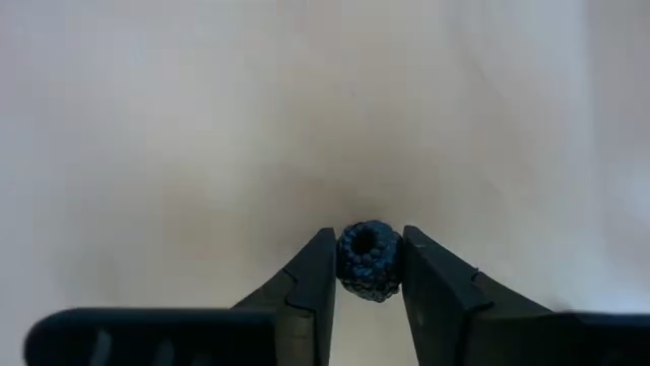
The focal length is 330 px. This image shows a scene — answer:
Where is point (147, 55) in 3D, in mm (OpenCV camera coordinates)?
(-53, -38, 96)

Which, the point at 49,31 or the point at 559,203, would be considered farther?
the point at 559,203

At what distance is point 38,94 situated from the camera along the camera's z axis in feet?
0.307

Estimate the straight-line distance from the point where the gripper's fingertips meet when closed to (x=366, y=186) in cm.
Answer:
1.9

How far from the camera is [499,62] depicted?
4.39 inches

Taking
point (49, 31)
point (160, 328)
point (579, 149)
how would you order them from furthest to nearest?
point (579, 149) > point (49, 31) > point (160, 328)

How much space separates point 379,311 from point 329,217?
0.134ft

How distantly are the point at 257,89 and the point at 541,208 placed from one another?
11.2 cm

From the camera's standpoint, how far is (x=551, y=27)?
112mm

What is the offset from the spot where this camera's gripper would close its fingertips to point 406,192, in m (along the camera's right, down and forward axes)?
(0.017, -0.017, 0.005)

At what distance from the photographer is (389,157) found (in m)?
0.111

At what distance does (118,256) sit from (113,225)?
0.010 metres

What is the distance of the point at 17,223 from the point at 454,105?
143 mm

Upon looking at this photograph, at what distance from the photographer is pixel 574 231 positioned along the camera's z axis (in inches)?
5.02

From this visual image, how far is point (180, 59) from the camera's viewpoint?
9.7cm

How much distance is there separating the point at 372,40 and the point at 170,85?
64mm

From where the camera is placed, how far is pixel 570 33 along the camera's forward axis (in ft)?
0.372

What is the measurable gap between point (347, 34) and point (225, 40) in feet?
0.122

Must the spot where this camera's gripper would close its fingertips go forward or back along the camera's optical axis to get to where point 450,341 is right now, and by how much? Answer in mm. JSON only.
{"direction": "back", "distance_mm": 54}

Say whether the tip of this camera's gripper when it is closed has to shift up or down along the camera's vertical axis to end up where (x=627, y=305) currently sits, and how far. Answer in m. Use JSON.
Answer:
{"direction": "down", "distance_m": 0.031}

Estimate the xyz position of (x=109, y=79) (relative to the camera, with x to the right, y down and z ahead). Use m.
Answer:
(-0.064, -0.031, 0.095)

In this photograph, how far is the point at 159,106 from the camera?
3.88 inches

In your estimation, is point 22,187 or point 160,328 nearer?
point 160,328

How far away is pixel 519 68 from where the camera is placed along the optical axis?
0.113 metres

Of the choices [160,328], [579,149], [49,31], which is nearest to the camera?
[160,328]

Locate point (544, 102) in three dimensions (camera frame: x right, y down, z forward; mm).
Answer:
(77, -30, 116)

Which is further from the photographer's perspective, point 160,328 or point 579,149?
point 579,149
